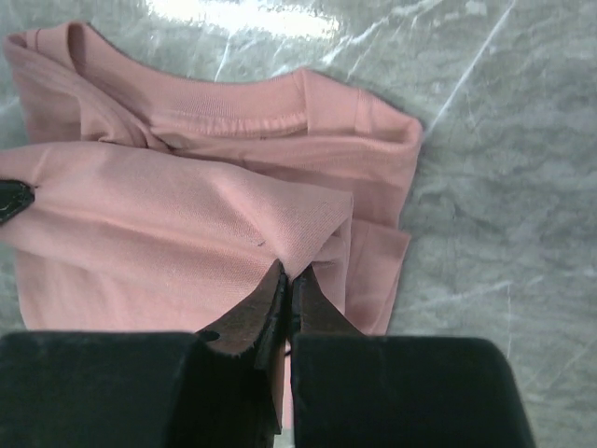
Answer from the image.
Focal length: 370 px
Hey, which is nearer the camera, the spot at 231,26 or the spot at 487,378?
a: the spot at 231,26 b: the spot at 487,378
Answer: b
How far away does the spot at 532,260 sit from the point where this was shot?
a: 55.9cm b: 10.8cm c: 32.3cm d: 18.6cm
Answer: d
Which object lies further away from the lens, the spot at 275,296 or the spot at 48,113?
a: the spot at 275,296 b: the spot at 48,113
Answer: b
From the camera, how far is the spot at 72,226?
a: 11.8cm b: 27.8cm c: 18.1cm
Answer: c
